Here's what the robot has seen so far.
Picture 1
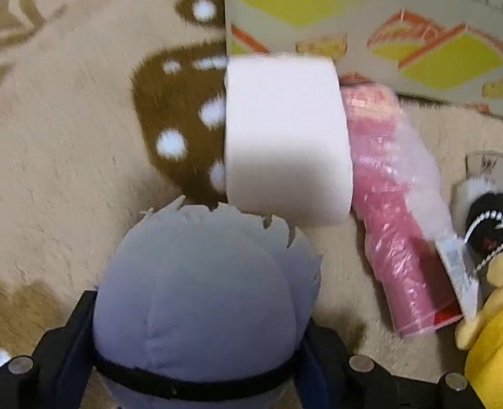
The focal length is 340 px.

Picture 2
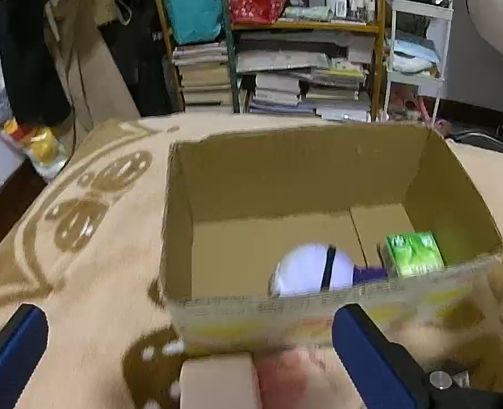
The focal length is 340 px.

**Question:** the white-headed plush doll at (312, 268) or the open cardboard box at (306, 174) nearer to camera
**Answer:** The white-headed plush doll

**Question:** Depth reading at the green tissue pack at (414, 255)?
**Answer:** 28.4 cm

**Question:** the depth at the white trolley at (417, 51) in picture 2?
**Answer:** 92.1 cm

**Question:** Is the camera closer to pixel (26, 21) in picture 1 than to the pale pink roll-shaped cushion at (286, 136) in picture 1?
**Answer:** No

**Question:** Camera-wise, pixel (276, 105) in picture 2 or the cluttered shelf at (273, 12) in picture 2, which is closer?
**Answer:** The cluttered shelf at (273, 12) in picture 2

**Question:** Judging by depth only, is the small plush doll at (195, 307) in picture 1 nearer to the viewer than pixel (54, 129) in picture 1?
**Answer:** Yes

